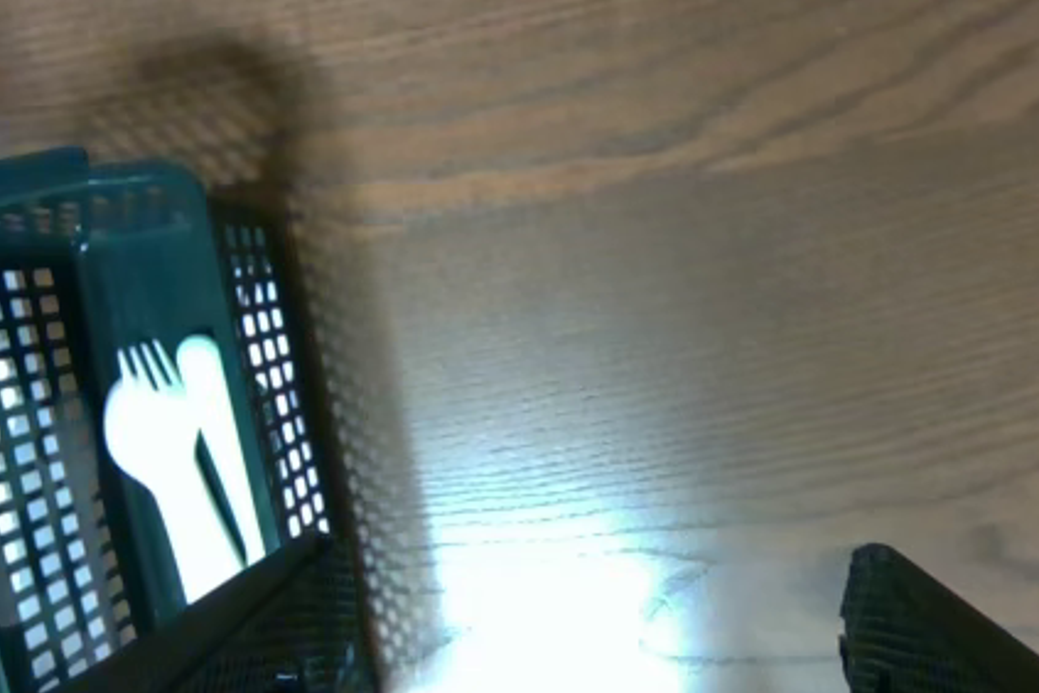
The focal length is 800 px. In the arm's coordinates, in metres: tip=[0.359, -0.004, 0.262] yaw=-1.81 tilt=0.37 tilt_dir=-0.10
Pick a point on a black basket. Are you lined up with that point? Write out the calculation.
Black basket: pixel (67, 261)
Where the gripper would land: (627, 346)
Error right in the image ~ -0.261 m
Error up in the image ~ 0.037 m
Image right, in the arm's axes = (cos(yaw), sin(yaw)) = (cos(-1.81), sin(-1.81)) = (-0.237, -0.972)
Image up, in the arm's axes = (-sin(yaw), cos(yaw)) = (0.972, -0.237)
Move = error right * image right + error up * image up = -0.261 * (-0.237, -0.972) + 0.037 * (0.972, -0.237) = (0.098, 0.245) m
Goal = tip + move = (0.359, -0.004) + (0.098, 0.245) = (0.457, 0.241) m
Distance to move = sqrt(0.098**2 + 0.245**2) = 0.264 m
Lined up (within 0.02 m)? 0.264 >= 0.02, so no
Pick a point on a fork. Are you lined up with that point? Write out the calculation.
Fork: pixel (148, 414)
Where the gripper would land: (627, 346)
Error right in the image ~ -0.225 m
Error up in the image ~ -0.034 m
Image right, in the arm's axes = (cos(yaw), sin(yaw)) = (cos(-1.81), sin(-1.81)) = (-0.237, -0.972)
Image up, in the arm's axes = (-sin(yaw), cos(yaw)) = (0.972, -0.237)
Move = error right * image right + error up * image up = -0.225 * (-0.237, -0.972) + (-0.034) * (0.972, -0.237) = (0.020, 0.227) m
Goal = tip + move = (0.359, -0.004) + (0.020, 0.227) = (0.379, 0.223) m
Distance to move = sqrt(0.020**2 + 0.227**2) = 0.228 m
Lined up (within 0.02 m)? 0.228 >= 0.02, so no
